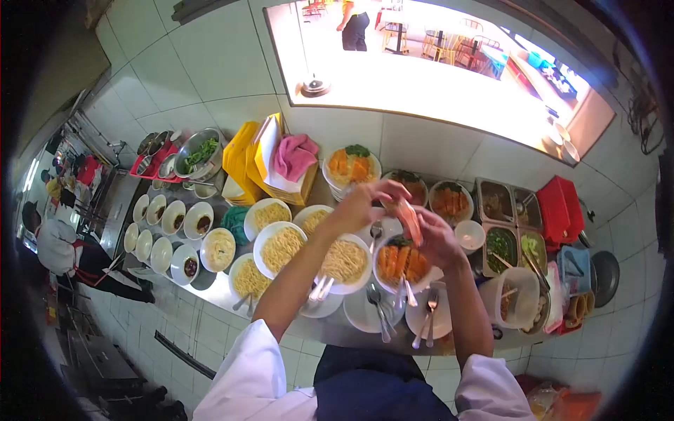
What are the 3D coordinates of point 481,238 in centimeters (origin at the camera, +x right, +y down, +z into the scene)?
(41.6, 10.1, 54.5)

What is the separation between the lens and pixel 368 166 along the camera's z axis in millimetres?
643

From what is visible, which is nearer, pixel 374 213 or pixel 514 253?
pixel 374 213

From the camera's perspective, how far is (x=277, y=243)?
600 mm

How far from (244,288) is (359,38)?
258.5cm

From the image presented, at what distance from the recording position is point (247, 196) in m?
0.65

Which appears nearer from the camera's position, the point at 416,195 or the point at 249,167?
the point at 249,167

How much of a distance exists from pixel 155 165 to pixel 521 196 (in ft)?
5.60

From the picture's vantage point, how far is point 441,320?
1.689 ft

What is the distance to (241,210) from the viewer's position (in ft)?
2.36

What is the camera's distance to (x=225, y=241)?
27.62 inches

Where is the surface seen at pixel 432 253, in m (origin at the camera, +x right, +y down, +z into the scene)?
(0.188, 0.102, 0.416)

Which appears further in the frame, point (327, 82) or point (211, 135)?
point (211, 135)

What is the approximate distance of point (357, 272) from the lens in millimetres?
563

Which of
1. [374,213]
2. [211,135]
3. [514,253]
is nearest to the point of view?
[374,213]

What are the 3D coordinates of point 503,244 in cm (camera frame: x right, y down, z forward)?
(55.9, 13.9, 58.9)

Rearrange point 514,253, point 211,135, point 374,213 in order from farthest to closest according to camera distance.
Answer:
point 211,135, point 514,253, point 374,213

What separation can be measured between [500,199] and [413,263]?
1.503 ft

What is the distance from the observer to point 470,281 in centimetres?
36.1

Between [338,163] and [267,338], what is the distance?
1.633 ft

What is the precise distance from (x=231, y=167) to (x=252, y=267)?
12.45 inches

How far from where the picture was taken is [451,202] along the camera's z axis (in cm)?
66.8

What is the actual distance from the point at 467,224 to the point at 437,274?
182mm
